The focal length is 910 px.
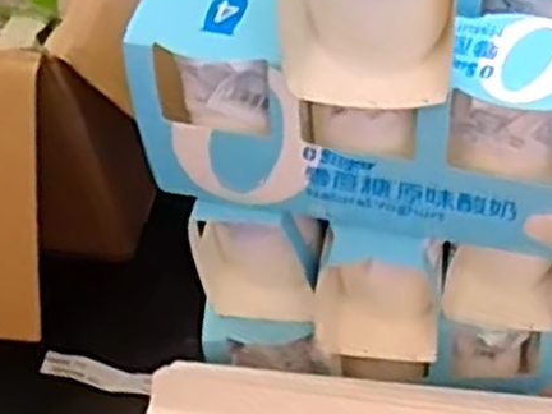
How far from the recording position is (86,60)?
53.8 centimetres

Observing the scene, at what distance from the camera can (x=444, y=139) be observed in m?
0.38

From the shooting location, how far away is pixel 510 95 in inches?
13.94

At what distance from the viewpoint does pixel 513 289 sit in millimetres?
519

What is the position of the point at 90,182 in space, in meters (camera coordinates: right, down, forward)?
(-0.118, -0.016, 0.614)

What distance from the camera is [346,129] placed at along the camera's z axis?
0.40 metres

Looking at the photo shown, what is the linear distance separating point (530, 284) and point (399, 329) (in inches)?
3.22

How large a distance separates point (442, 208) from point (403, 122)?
48mm

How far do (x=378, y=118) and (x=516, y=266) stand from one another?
178mm

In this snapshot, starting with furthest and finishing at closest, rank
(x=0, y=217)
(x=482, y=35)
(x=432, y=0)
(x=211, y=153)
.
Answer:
(x=0, y=217) → (x=211, y=153) → (x=482, y=35) → (x=432, y=0)

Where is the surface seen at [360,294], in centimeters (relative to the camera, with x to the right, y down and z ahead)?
(4.8, 4.9, 51.2)

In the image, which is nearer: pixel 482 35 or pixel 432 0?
pixel 432 0

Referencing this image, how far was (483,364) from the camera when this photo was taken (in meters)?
0.53

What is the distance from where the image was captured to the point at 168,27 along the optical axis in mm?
398

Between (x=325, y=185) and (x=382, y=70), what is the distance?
7.9 centimetres

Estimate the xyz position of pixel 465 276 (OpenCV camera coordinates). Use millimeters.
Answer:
(111, 41, 526)

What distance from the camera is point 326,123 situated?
1.301 ft

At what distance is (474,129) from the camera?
374 millimetres

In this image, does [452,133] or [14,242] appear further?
[14,242]

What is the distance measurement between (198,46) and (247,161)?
59 mm

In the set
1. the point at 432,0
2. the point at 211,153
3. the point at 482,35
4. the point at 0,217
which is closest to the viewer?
the point at 432,0

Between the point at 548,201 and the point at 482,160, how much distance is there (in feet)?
0.11

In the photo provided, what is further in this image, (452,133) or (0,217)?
(0,217)
